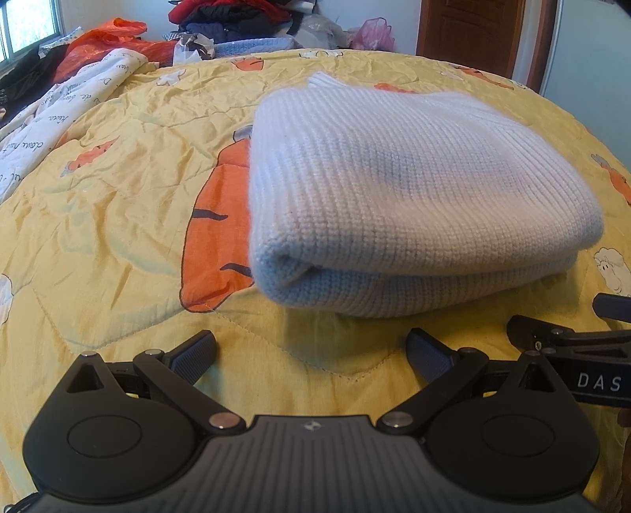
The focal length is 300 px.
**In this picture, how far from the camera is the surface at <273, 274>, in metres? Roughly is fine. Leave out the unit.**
0.11

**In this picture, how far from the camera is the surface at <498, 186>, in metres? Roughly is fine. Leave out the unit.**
0.14

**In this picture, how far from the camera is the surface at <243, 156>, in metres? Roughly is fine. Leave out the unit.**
0.25

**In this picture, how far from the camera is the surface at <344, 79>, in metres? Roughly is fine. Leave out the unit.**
0.41

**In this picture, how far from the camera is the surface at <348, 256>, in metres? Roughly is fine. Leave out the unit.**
0.11

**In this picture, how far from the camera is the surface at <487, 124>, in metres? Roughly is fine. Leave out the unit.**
0.18

